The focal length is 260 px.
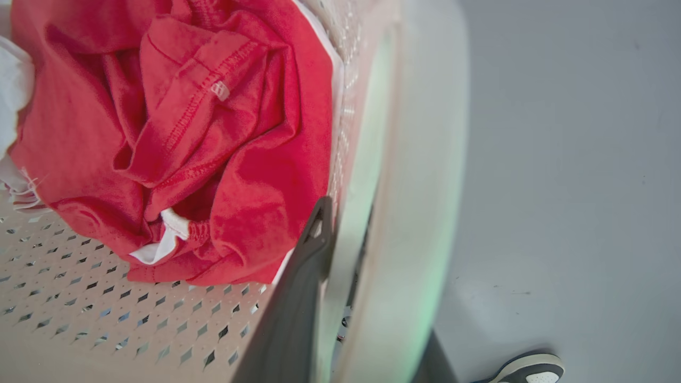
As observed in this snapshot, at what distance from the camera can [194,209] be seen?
176 millimetres

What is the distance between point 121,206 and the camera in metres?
0.17
